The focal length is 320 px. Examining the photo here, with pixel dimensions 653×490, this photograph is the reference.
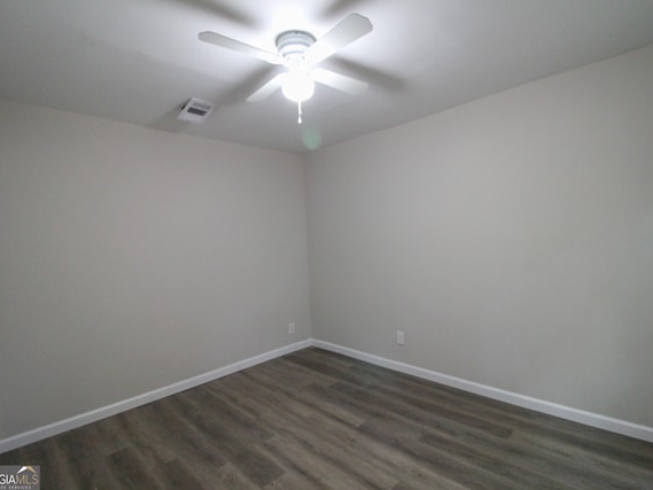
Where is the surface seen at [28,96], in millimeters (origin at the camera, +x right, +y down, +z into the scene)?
(-2083, -1036, 2272)

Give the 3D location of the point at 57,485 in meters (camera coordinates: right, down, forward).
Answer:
(-1.60, 1.44, 1.94)

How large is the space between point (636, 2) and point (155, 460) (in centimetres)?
376

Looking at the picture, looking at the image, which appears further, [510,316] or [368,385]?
[368,385]

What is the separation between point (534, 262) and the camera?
240 cm

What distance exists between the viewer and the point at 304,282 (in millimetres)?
4212

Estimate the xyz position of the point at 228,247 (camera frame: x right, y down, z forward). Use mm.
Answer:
(-1061, 24, 3496)

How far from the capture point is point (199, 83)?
2182mm

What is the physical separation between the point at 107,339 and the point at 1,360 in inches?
24.2

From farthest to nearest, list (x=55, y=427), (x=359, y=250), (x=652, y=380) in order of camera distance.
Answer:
(x=359, y=250) → (x=55, y=427) → (x=652, y=380)

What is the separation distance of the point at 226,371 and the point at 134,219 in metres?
1.79

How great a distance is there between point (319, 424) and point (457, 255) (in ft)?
5.96

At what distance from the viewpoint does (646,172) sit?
6.39ft

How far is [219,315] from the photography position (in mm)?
3401

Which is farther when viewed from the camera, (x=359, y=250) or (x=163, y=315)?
(x=359, y=250)

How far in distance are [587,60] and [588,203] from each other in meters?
0.94

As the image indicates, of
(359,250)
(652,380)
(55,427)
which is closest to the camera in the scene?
(652,380)

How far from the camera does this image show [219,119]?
2.86 meters

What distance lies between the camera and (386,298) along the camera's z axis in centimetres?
340

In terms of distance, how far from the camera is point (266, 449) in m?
2.18

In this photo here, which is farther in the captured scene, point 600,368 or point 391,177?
point 391,177

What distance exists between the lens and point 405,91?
240cm

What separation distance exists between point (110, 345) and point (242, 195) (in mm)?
1884
